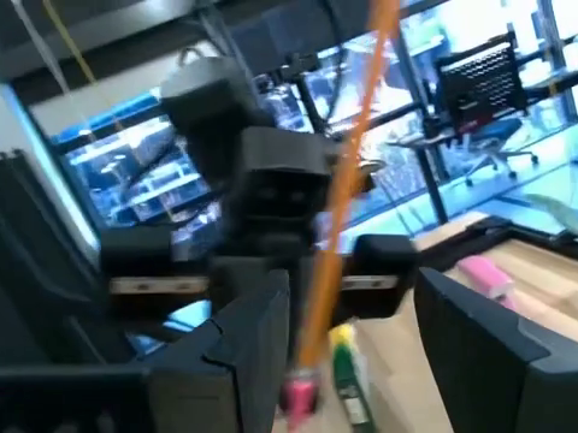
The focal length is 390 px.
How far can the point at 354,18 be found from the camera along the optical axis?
11.753ft

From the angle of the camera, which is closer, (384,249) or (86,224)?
(384,249)

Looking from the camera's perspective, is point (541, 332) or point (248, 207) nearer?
point (541, 332)

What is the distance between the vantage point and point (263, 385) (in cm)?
7.5

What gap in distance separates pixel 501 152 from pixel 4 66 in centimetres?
415.6

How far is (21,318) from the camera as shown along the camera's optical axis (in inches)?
22.60

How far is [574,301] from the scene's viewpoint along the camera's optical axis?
0.44 m

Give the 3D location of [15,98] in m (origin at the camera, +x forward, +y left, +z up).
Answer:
(3.299, 2.184, 0.950)

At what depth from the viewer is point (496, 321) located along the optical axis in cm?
6.9

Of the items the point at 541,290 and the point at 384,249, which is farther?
the point at 541,290

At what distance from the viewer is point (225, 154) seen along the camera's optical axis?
26.9cm

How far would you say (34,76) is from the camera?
11.280ft

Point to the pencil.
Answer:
[342, 191]

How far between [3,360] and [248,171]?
2937mm

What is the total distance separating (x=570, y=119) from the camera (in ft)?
10.48

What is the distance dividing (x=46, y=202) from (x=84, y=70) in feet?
3.90

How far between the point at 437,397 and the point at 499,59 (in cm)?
216.5

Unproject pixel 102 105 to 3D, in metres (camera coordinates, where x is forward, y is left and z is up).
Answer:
(3.575, 1.628, 0.981)
